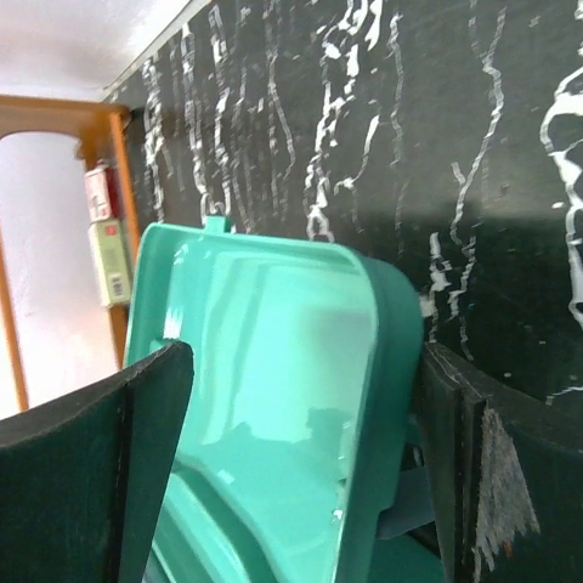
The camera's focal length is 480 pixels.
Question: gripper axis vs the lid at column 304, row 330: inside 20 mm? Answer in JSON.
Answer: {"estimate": false}

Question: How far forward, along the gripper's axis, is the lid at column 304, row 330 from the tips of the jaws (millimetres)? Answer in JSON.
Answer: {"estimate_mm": 29}

